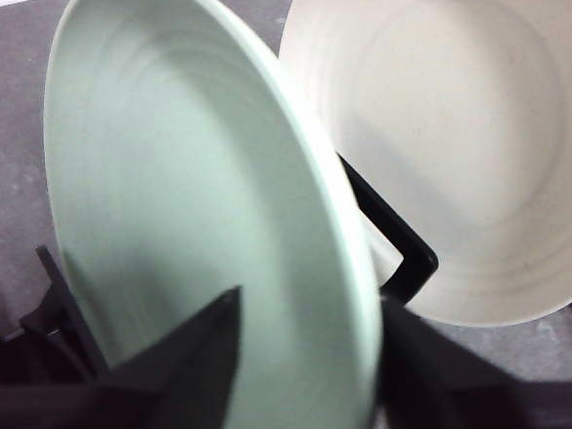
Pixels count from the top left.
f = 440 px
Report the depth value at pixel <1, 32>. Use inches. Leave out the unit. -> 16.2
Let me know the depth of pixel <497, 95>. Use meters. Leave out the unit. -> 0.194
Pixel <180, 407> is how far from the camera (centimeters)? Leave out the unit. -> 8.6
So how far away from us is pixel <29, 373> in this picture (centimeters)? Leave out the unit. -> 22.0
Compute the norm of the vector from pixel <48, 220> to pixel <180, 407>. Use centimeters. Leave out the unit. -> 25.6
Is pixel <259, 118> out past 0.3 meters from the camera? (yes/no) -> No.
